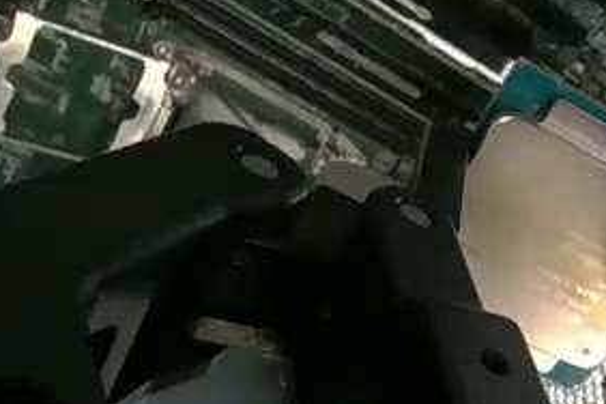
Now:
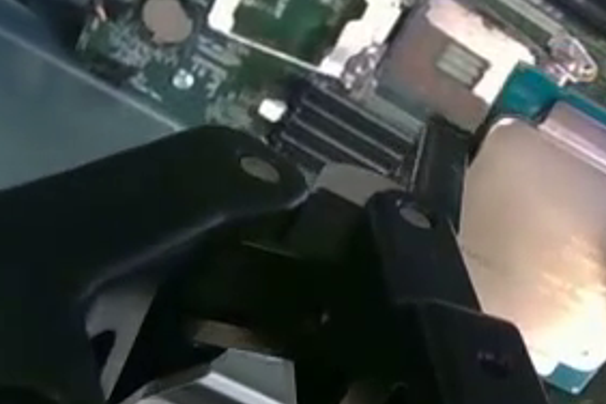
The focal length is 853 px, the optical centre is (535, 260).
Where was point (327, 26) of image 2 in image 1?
[109, 122]
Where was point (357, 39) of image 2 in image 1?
[132, 136]
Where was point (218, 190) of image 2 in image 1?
on the gripper
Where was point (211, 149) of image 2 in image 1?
on the gripper
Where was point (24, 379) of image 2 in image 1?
on the gripper
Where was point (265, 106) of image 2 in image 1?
hidden
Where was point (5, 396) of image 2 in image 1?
on the gripper
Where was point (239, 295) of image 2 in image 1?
on the gripper
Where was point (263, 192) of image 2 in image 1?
on the gripper
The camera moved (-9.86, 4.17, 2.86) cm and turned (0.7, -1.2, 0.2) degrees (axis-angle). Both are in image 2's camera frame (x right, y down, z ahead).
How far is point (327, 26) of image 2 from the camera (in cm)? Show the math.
In image 1: (109, 122)
Lens distortion: small
Corrected for the turn = (109, 122) rotated by (-0.7, 1.2, -0.2) degrees = (131, 135)
Shift in x = 131 - 327 = -196 px
Pixels from centre = 131 - 535 = -404 px
Depth = (focal length × move right - pixels from centre × move ahead) / shift = (853 × (-9.86) - (-404) × 2.86) / (-196) = (-8410.58 - (-1155.44)) / (-196) = -7255.14 / (-196) = 37.0 cm
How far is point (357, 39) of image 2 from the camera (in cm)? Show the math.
In image 1: (132, 136)
Lens distortion: small
Corrected for the turn = (132, 136) rotated by (-0.7, 1.2, -0.2) degrees = (154, 149)
Shift in x = 154 - 357 = -203 px
Pixels from centre = 154 - 535 = -381 px
Depth = (focal length × move right - pixels from centre × move ahead) / shift = (853 × (-9.86) - (-381) × 2.86) / (-203) = (-8410.58 - (-1089.66)) / (-203) = -7320.92 / (-203) = 36.1 cm
